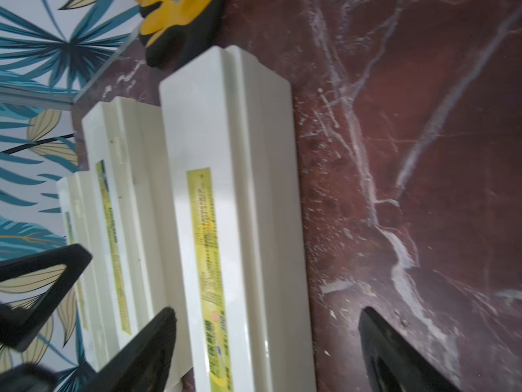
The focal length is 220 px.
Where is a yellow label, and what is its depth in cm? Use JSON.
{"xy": [111, 229], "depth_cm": 28.1}
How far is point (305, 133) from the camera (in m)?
0.21
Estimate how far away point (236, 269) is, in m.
0.15
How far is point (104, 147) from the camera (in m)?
0.27
